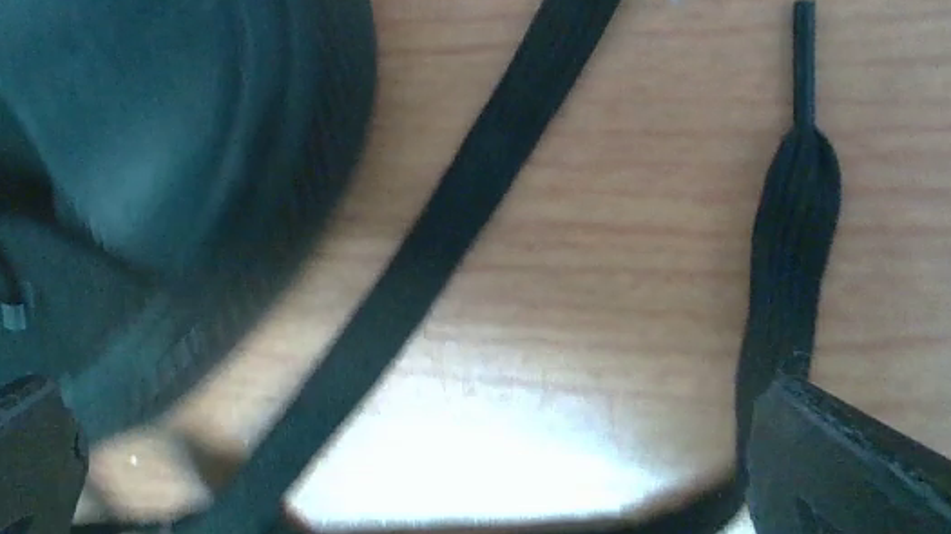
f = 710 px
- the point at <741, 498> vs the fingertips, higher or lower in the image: lower
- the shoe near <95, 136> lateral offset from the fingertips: 4.8 cm left
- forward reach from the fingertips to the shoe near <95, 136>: 2.6 cm
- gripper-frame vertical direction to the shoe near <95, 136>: up
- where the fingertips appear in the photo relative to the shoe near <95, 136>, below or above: below
